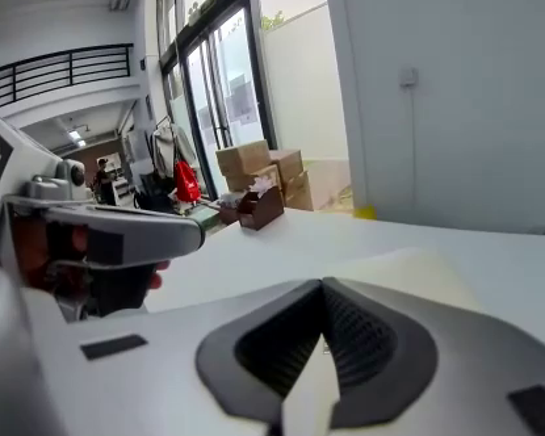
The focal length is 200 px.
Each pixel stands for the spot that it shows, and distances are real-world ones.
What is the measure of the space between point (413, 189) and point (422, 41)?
0.759m

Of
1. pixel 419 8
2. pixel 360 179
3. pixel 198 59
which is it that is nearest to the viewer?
pixel 419 8

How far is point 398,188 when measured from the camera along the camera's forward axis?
929 mm

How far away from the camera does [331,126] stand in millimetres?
1377

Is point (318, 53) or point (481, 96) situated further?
point (318, 53)

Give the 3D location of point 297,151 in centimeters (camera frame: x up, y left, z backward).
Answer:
(48.4, -17.3, -138.8)

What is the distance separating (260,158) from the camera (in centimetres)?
122.7

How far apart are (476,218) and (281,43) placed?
6.367 feet

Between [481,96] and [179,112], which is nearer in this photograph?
[481,96]

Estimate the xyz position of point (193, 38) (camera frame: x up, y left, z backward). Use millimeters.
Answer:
(2373, 1249, -2078)

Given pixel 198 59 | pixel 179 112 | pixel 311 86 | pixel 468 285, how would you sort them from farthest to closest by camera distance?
1. pixel 179 112
2. pixel 198 59
3. pixel 311 86
4. pixel 468 285

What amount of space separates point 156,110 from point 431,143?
4320mm

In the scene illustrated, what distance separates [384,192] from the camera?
3.281ft

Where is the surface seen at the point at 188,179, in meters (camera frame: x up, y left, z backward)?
(0.516, 1.206, -2.782)

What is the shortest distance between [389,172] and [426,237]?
624 millimetres

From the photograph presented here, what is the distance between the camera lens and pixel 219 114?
228.2 cm

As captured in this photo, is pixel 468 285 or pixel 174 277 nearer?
pixel 468 285

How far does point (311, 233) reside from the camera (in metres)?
0.616

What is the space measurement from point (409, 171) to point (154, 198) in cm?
433.6

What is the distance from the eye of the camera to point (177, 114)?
3.279 meters

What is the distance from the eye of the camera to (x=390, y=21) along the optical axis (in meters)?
0.539

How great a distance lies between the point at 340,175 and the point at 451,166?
2.993 feet

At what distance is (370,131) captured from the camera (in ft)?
2.938
